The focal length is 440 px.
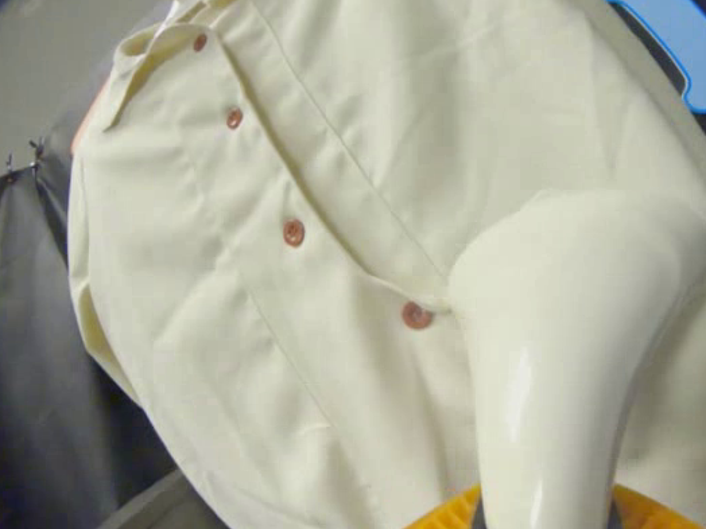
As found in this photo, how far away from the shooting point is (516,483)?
3.72 inches

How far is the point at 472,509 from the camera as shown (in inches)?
4.37

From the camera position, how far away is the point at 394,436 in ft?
0.672

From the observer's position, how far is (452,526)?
4.03 inches

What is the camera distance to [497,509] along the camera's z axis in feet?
0.314

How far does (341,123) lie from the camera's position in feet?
0.760

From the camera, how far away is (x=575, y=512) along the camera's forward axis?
0.274 feet

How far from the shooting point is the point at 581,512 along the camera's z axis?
0.273 feet
